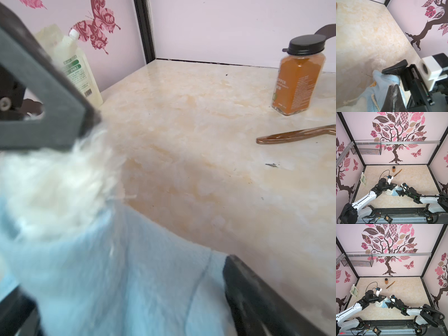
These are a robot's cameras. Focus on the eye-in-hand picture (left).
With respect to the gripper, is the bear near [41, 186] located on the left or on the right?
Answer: Left.
